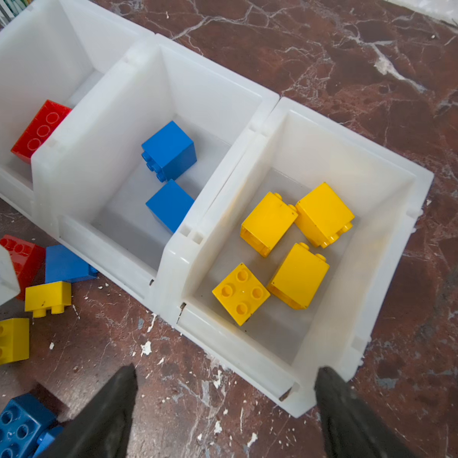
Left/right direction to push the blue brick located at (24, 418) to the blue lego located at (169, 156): right.
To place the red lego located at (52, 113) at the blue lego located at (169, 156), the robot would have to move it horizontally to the right in the image.
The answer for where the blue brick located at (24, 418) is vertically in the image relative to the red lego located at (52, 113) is down.
